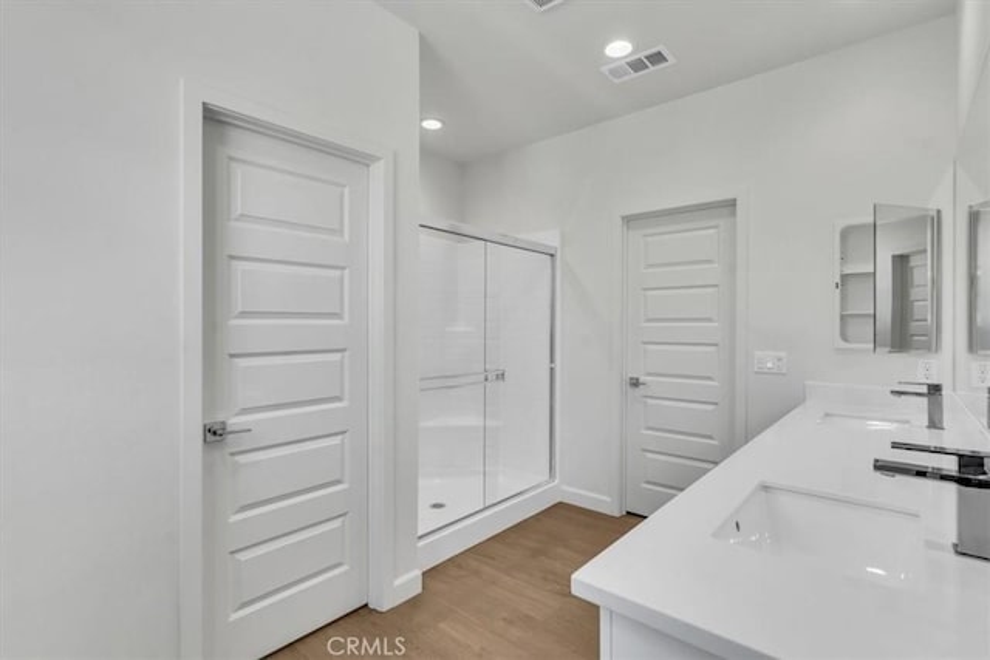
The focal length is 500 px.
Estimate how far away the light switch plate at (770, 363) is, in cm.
281.5
